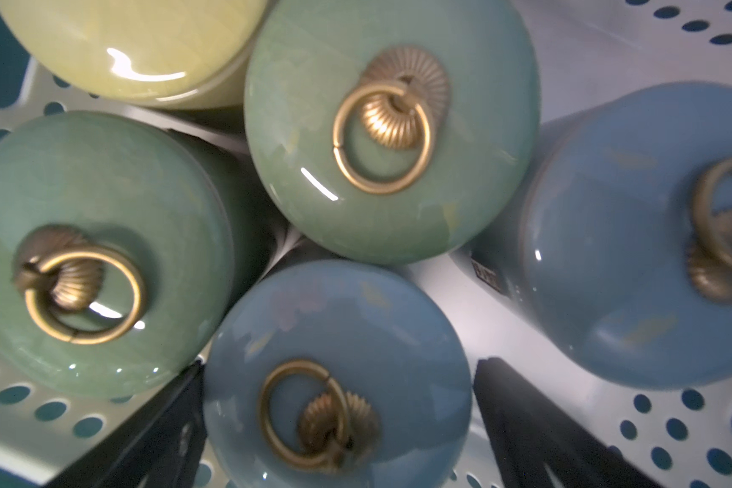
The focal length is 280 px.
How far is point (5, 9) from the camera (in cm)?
7.0
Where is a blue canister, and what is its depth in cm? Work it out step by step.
Pixel: (612, 247)
Edge pixels: (602, 105), (602, 377)
Span in pixels = 377 − 105 = 272 px
Real span ≈ 6.9 cm
Depth = focal length × real span / span in pixels = 280 × 6.9 / 272 = 7.1 cm
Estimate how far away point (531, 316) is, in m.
0.089
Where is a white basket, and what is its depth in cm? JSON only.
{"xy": [609, 49], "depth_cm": 15.2}
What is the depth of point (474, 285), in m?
0.167
